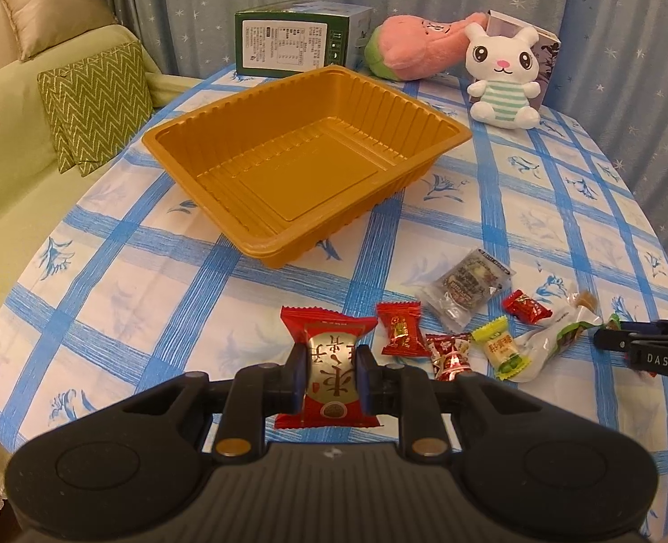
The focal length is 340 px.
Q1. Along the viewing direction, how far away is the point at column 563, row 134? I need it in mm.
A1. I'd estimate 516 millimetres.

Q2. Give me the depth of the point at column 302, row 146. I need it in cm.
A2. Its depth is about 37.4 centimetres.

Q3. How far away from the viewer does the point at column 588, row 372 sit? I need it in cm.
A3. Depth: 22.1 centimetres.

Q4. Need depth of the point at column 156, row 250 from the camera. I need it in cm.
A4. Roughly 27.0 centimetres.

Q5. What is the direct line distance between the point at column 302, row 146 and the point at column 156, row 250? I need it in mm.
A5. Estimated: 205 millimetres.

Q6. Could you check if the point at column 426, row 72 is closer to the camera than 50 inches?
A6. Yes

